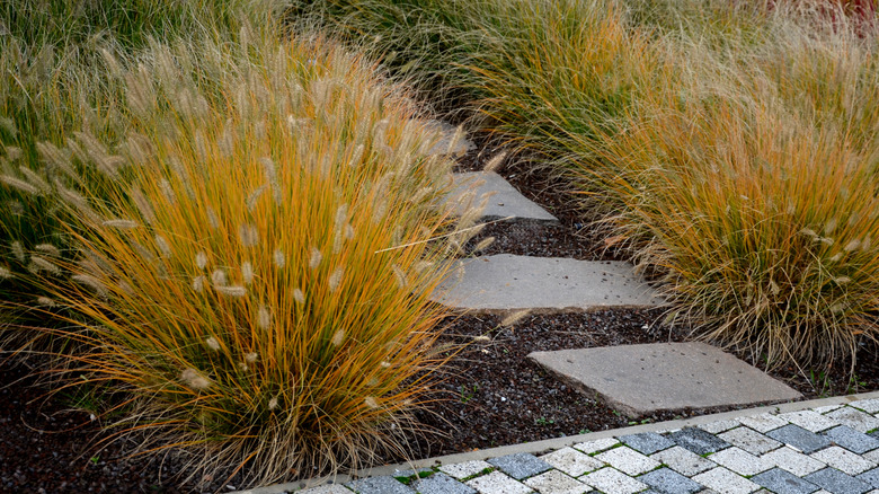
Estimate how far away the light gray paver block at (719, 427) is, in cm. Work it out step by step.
Edges: (701, 429), (739, 421)
Physical span ~ 12.3 cm
Apparent span = sqrt((739 - 701)**2 + (429 - 421)**2) = 39 px
Focal length ~ 810 px
Distance from the camera = focal length * physical span / apparent span = 810 * 12.3 / 39 = 255.5 cm
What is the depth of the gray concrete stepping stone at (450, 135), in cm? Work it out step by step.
Edges: (425, 123), (475, 148)
Physical span ~ 32.7 cm
Apparent span = sqrt((475 - 425)**2 + (148 - 123)**2) = 56 px
Distance from the camera = focal length * physical span / apparent span = 810 * 32.7 / 56 = 473.0 cm
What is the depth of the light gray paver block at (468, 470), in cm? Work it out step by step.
Edges: (446, 474), (492, 466)
Physical span ~ 13.1 cm
Apparent span = sqrt((492 - 446)**2 + (474 - 466)**2) = 47 px
Distance from the camera = focal length * physical span / apparent span = 810 * 13.1 / 47 = 225.8 cm
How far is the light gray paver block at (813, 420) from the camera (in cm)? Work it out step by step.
Edges: (781, 415), (837, 423)
Physical span ~ 19.1 cm
Apparent span = sqrt((837 - 781)**2 + (423 - 415)**2) = 57 px
Distance from the camera = focal length * physical span / apparent span = 810 * 19.1 / 57 = 271.4 cm
